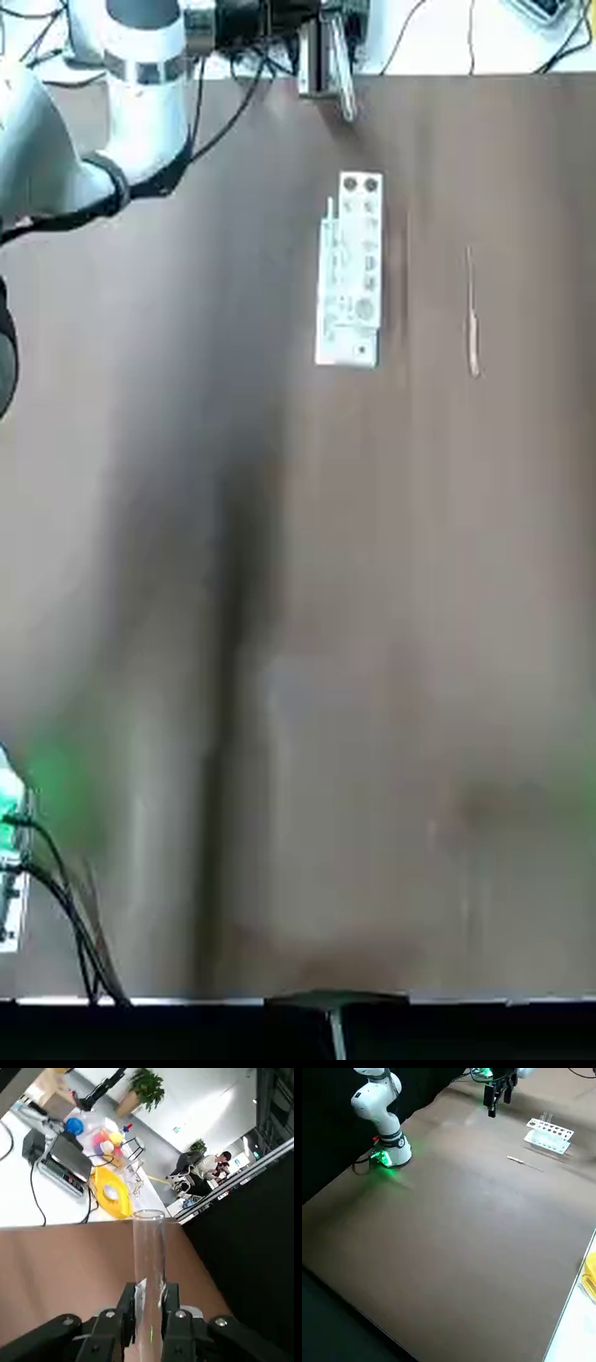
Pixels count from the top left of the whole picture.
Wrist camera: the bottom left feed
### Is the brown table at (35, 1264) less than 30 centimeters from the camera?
no

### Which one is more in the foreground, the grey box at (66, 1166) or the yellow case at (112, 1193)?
grey box

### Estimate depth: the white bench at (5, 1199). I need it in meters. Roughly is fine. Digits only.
0.52

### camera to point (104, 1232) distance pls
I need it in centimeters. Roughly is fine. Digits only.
73

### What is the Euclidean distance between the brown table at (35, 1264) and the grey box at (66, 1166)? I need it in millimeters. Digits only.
329

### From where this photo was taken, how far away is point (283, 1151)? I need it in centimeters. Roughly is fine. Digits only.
112

